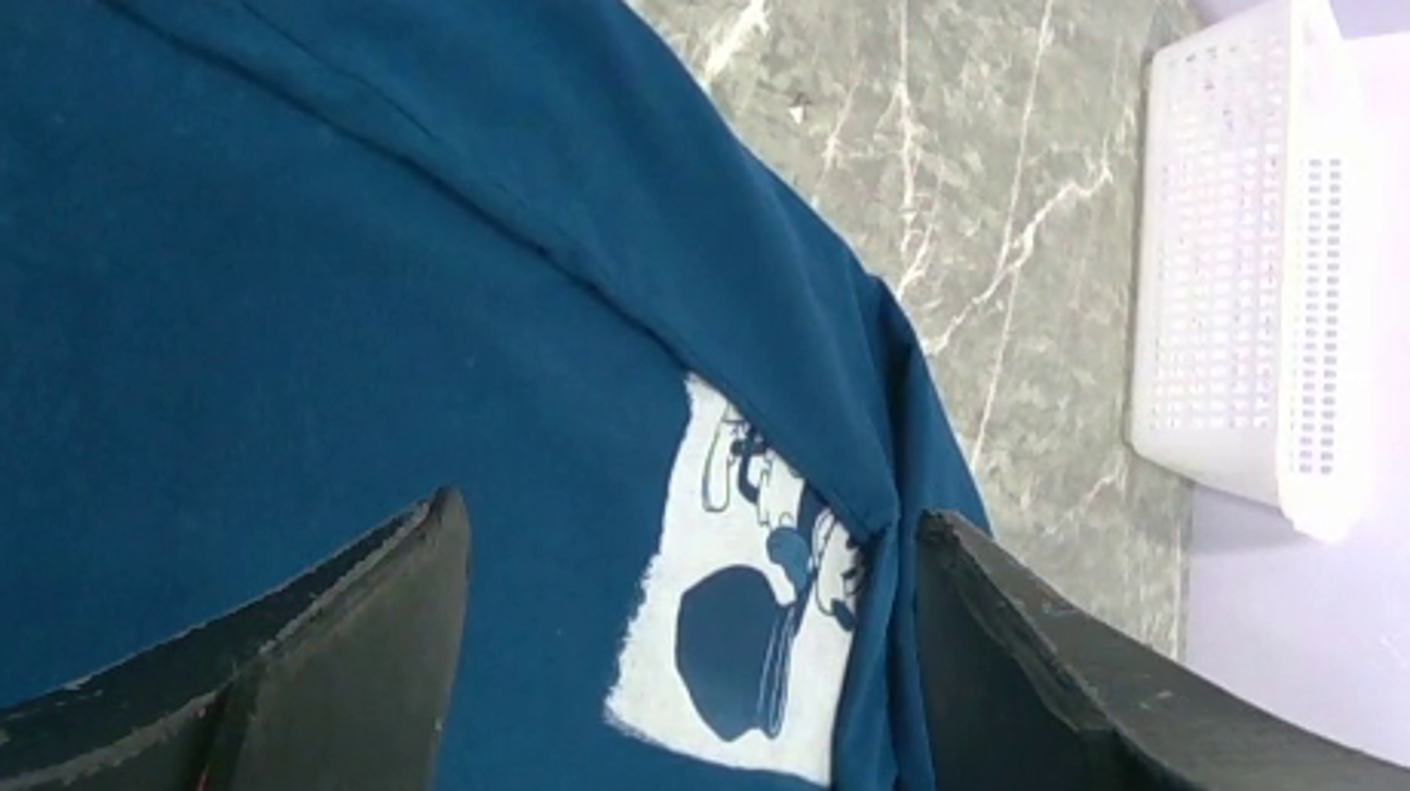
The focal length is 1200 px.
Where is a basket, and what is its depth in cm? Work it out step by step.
Position in the image: (1246, 320)
Edge pixels: (1242, 17), (1246, 495)
Size in the image = √((1246 − 1242)² + (495 − 17)²) = 478 px
Actual size ≈ 30.4 cm
Depth = focal length × actual size ÷ size in the image = 1200 × 30.4 ÷ 478 = 76.3 cm
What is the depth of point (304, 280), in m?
0.272
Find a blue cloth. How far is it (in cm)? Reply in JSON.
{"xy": [231, 197], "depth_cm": 25.7}
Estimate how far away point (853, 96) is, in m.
0.484
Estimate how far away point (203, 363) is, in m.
0.251
